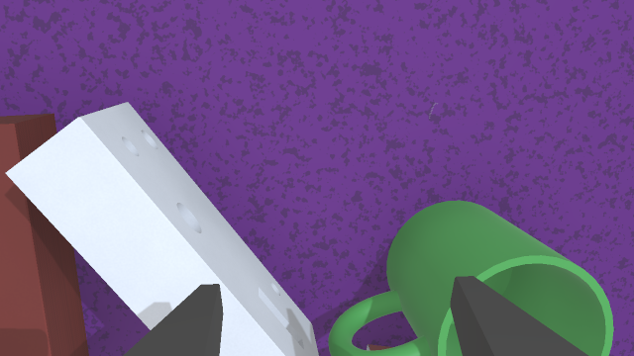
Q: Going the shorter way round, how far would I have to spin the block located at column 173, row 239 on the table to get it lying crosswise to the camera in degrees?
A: 54
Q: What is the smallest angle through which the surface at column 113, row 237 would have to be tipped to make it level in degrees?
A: 0
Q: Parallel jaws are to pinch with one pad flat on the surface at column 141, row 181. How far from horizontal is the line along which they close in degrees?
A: 1
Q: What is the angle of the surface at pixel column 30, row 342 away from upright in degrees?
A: 90
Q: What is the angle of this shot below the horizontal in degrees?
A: 77
